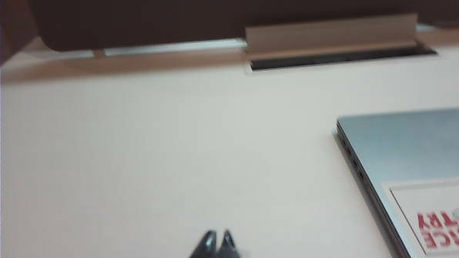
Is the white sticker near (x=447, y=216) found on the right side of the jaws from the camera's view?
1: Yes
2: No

1

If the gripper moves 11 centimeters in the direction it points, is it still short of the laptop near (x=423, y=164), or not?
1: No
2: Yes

2

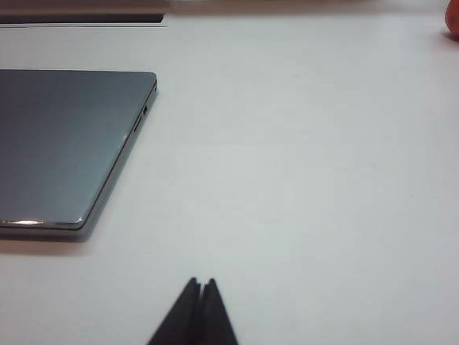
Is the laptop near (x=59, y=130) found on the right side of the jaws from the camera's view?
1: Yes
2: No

2

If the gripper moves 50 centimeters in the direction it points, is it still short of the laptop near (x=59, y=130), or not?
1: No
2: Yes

1

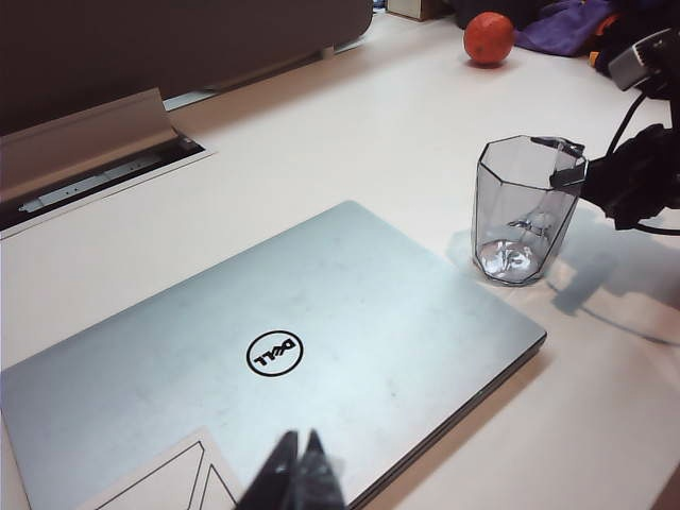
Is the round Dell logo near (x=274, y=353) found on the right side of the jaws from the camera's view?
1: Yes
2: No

2

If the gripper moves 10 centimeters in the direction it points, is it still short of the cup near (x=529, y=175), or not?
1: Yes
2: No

1

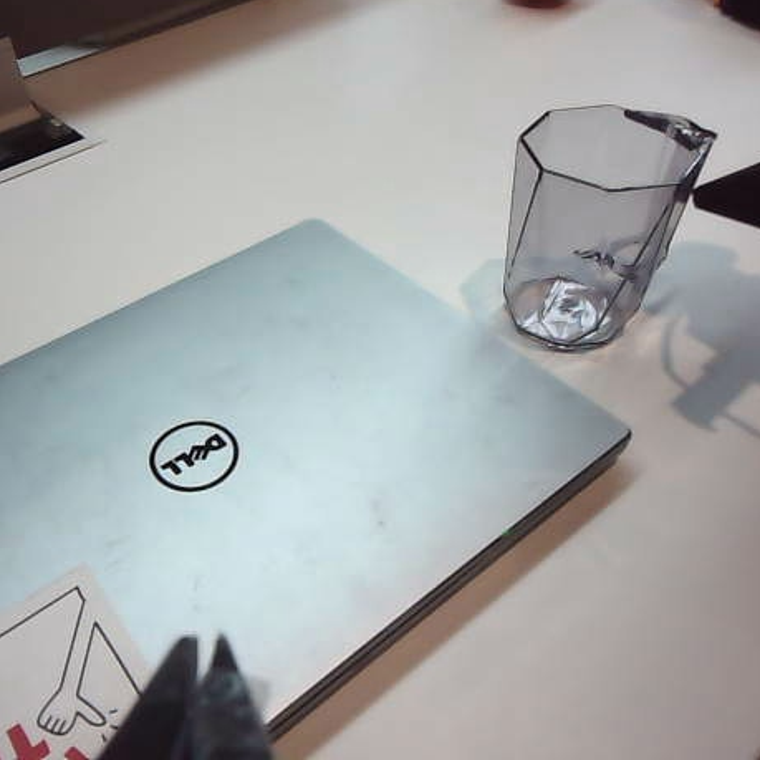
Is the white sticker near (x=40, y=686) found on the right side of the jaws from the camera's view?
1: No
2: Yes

1

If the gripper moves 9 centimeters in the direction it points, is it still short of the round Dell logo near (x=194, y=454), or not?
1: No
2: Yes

2

